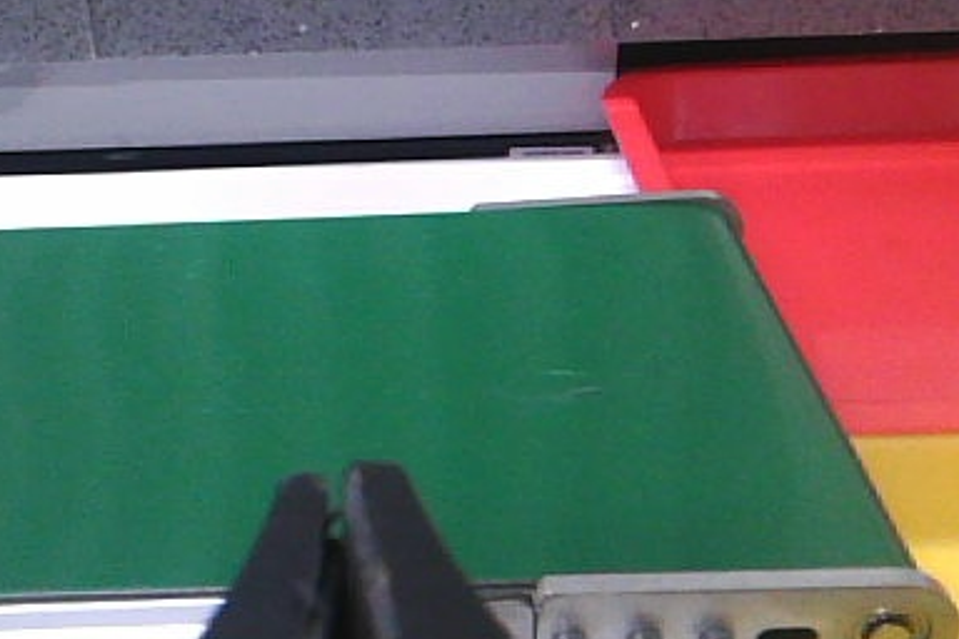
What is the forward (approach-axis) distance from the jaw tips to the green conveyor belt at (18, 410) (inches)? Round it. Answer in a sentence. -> Projected onto the approach axis, the distance from the fingertips to the green conveyor belt at (18, 410) comes to 7 in.
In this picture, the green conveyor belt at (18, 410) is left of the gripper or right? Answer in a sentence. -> With the gripper as reference, the green conveyor belt at (18, 410) sits to the left.
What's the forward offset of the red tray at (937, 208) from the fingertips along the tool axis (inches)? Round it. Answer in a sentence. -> In the pointing direction, the distance still to close between the jaws and the red tray at (937, 208) is 14 in.
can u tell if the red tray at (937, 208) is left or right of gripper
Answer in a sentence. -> For alignment with the red tray at (937, 208), the direction of travel is right.
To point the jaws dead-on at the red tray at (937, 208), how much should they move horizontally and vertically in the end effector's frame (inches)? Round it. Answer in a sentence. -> To line the gripper up with the red tray at (937, 208) in its own frame, it should move 9 in right and 4 in down.
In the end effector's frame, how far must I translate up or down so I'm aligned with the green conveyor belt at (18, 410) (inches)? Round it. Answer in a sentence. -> The TCP, moving up or down in the tool frame to center on the green conveyor belt at (18, 410), needs to go 3 in down.
